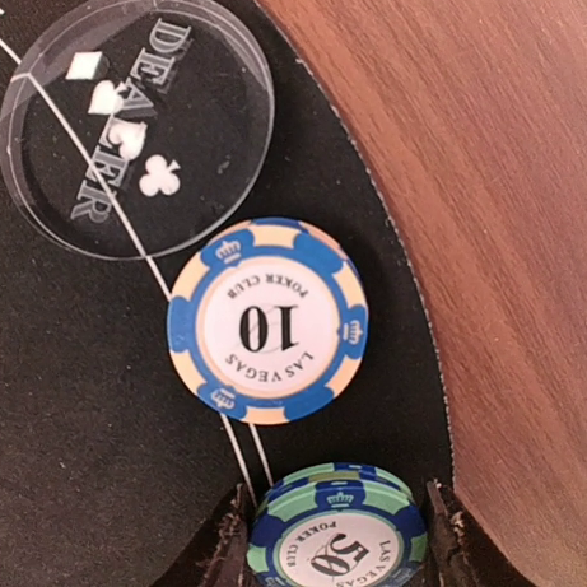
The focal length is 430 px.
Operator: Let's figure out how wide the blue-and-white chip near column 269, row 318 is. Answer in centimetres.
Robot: 3.9 centimetres
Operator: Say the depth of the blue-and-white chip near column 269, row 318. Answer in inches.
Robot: 3.3 inches
